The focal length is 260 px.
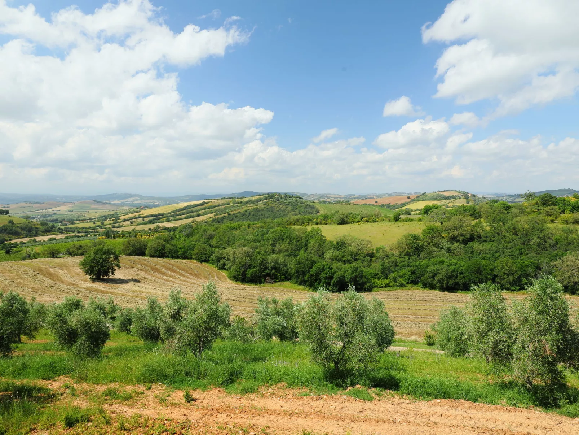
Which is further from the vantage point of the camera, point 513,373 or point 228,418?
point 513,373

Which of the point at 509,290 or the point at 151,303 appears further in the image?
the point at 509,290

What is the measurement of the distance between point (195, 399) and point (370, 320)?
638 inches

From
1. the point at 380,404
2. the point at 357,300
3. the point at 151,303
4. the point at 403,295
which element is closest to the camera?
the point at 380,404

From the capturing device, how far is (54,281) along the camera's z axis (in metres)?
61.7

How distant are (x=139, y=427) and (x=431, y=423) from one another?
12.4 meters

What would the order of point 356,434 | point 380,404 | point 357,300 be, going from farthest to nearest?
point 357,300 → point 380,404 → point 356,434

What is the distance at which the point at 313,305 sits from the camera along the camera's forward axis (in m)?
14.9

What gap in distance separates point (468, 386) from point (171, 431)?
15.4 metres

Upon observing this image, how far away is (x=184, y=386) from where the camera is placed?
46.2 ft

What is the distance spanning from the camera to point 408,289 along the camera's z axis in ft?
225

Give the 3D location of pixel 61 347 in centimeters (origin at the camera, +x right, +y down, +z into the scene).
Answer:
(-1585, 900, 1825)

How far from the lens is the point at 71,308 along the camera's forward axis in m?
27.4

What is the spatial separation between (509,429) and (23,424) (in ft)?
65.1

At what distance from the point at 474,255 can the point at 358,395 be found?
79.3m

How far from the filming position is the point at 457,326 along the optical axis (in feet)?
81.4

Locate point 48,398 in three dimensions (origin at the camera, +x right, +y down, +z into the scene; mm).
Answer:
(-10961, 8203, 11922)

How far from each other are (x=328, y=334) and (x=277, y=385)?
413cm

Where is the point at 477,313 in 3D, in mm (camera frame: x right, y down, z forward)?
(11419, 5813, 15914)

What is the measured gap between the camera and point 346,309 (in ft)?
49.8

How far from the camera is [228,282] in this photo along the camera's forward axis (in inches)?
3041

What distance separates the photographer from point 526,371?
44.0ft

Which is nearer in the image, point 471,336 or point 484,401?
point 484,401
